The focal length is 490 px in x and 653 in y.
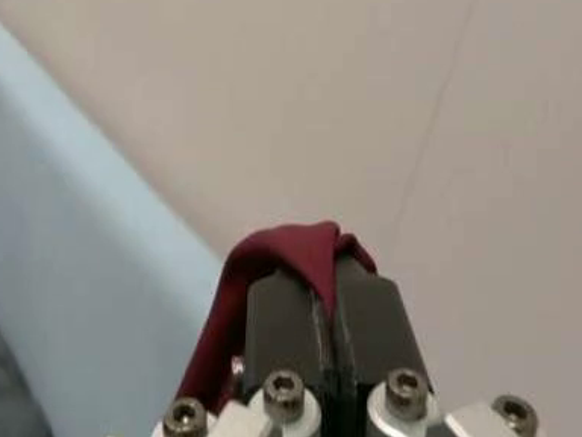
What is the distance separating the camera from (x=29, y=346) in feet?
2.82

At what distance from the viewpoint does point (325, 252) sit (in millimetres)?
123

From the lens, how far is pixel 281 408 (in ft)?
0.29

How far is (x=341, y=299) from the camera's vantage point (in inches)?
4.50
